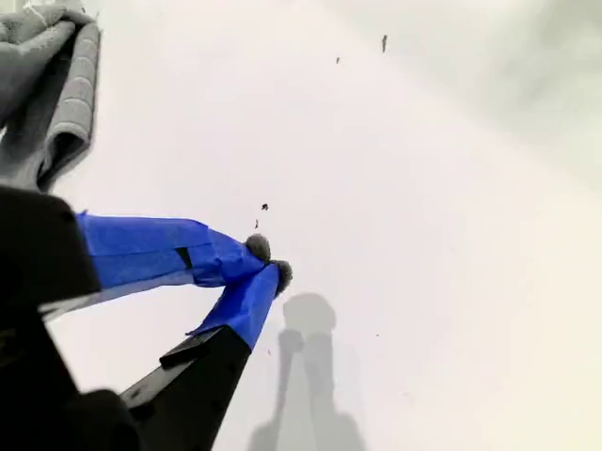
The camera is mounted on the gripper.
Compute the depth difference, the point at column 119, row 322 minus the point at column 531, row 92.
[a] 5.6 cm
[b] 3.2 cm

[a] 5.6 cm

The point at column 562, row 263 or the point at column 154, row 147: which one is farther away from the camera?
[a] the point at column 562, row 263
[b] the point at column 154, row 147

[b] the point at column 154, row 147

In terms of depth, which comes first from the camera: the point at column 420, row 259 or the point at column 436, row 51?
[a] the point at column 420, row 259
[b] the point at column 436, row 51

[a] the point at column 420, row 259

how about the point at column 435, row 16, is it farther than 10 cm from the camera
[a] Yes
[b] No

[a] Yes

